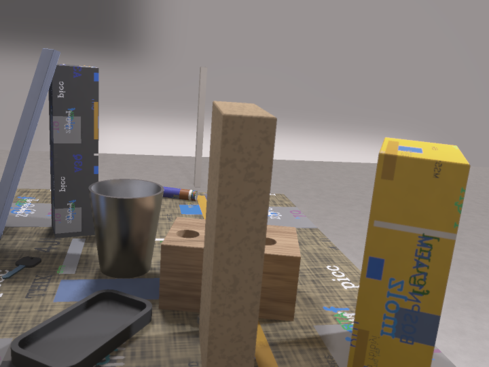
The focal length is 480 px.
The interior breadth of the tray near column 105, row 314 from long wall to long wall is 0.054 m.
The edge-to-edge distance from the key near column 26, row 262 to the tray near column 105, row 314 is 0.110 m.
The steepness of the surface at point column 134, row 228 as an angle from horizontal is 83 degrees.
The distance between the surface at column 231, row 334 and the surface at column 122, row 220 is 0.212 m.
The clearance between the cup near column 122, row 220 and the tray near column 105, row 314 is 0.050 m.
